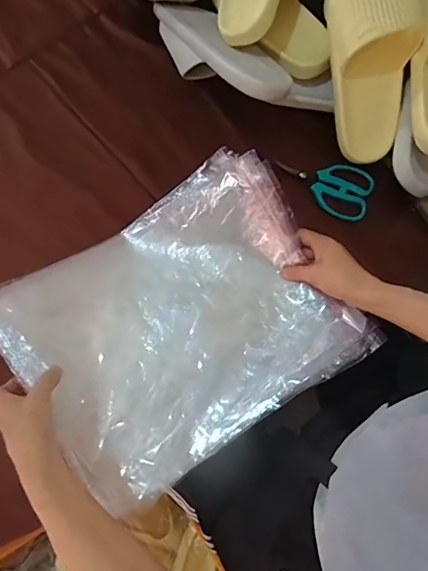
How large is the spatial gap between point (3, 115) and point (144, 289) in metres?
0.35

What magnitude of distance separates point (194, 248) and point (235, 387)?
19.2 centimetres

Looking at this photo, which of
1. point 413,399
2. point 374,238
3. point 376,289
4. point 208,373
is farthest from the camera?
point 374,238

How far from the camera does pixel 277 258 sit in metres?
0.57

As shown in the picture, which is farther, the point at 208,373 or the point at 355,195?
the point at 355,195

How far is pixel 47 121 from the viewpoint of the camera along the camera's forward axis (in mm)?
635

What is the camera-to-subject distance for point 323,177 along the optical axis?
63.1cm

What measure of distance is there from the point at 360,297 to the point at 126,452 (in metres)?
0.34

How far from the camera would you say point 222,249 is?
0.57m

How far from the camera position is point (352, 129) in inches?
23.66

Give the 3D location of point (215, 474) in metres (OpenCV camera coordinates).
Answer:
(0.001, 0.245, 0.535)

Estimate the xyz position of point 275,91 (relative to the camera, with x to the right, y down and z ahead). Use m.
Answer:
(0.081, -0.254, 0.556)

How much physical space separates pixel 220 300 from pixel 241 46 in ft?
1.15

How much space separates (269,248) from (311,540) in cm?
34.7

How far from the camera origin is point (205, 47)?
58.2cm

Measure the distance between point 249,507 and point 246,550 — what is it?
1.87 inches

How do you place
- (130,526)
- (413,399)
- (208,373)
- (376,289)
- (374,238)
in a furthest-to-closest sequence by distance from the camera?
(130,526)
(374,238)
(208,373)
(376,289)
(413,399)

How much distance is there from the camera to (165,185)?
61.4 centimetres

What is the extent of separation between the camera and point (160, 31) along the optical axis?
64.0 centimetres

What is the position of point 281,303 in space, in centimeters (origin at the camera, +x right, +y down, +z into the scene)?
(9.0, 2.4, 56.3)

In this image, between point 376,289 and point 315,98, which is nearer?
point 376,289

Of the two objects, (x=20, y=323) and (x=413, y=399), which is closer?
(x=413, y=399)

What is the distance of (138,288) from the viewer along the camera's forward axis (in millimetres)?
560
